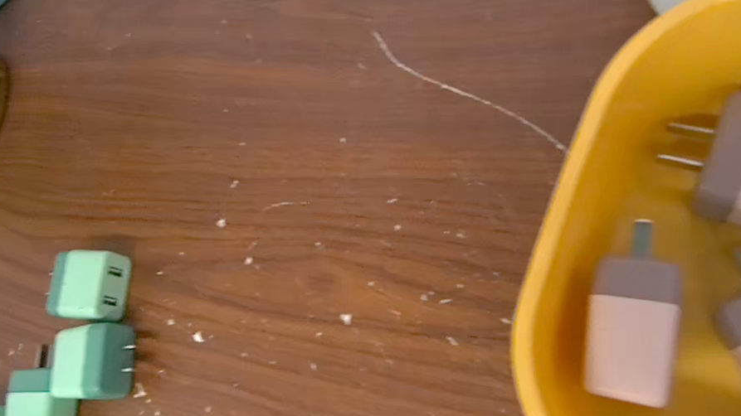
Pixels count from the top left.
- Is the teal plug seen at (90, 284) narrow enough to go between the gripper's fingers at their full opening of 3.1 cm?
- no
- For the teal plug seen at (90, 284) to end up horizontally centred in the image, which way sideways does it need to move?
- right
